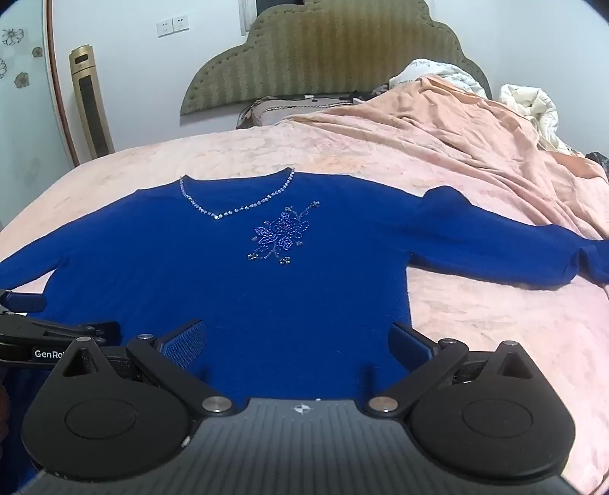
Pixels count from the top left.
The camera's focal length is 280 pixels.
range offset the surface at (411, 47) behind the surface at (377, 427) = 1.24 metres
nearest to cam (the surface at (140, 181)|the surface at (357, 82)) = The surface at (140, 181)
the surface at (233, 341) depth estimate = 0.20 metres
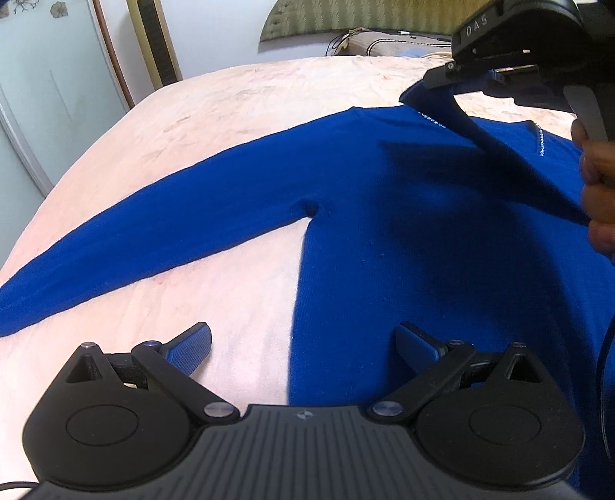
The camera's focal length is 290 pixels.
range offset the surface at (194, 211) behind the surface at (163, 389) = 0.15 metres
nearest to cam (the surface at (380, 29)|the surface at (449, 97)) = The surface at (449, 97)
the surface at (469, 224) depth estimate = 0.18 metres
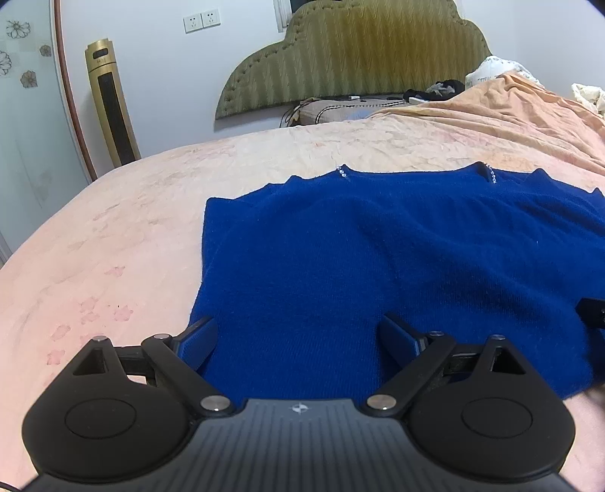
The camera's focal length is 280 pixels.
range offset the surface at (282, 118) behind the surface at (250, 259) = 1.13 metres
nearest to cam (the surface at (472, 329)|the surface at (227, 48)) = The surface at (472, 329)
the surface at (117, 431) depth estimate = 0.04 metres
